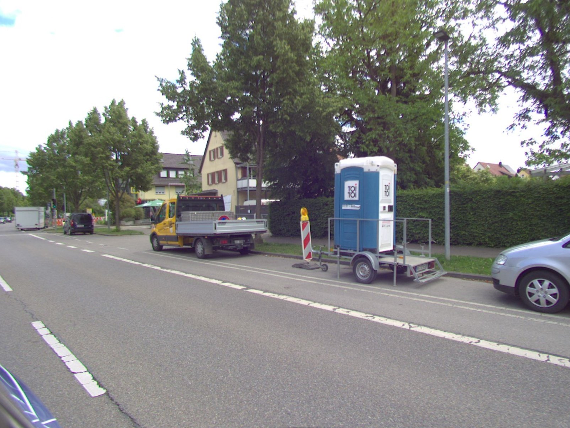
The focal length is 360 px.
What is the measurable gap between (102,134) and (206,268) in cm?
2317

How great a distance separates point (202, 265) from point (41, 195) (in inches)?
2304

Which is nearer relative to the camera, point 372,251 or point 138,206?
point 372,251

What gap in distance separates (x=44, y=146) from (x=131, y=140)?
17.9 meters

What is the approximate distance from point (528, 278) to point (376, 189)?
3334mm

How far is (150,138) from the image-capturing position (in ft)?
104

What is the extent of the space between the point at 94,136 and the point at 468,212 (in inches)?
1150

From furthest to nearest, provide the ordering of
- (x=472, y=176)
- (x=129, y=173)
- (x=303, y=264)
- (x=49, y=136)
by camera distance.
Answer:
(x=49, y=136) > (x=472, y=176) > (x=129, y=173) > (x=303, y=264)

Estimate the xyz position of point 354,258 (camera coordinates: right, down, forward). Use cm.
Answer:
(156, 95, 788)

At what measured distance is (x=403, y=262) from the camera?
7.61 metres

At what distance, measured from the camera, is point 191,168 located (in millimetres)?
66557

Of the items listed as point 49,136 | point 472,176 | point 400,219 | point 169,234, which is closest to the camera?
point 400,219

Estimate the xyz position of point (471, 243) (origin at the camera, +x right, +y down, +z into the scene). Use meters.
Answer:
(6.76, 1.04, 12.54)

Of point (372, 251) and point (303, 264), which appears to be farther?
point (303, 264)

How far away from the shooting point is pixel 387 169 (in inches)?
315

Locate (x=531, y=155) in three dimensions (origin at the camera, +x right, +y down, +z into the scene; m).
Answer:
(18.02, -4.14, 25.15)

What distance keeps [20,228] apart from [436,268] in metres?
47.7

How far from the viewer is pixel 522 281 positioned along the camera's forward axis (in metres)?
5.30

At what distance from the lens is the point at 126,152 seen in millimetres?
28299

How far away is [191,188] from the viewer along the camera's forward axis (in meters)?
58.0

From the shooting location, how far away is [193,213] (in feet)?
43.4

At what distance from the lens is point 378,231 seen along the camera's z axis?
7.77 m

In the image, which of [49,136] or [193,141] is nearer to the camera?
[193,141]
